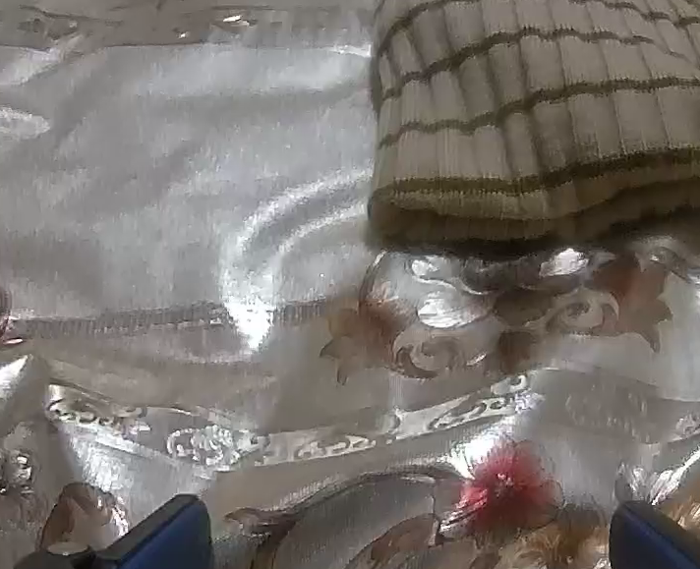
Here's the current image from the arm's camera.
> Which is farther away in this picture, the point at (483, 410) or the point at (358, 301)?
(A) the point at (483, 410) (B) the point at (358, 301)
B
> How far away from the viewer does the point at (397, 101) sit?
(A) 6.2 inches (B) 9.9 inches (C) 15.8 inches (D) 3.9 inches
B
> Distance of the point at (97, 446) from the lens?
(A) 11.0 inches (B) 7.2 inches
B
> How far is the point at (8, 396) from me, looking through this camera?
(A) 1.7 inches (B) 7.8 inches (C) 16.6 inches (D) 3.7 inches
B
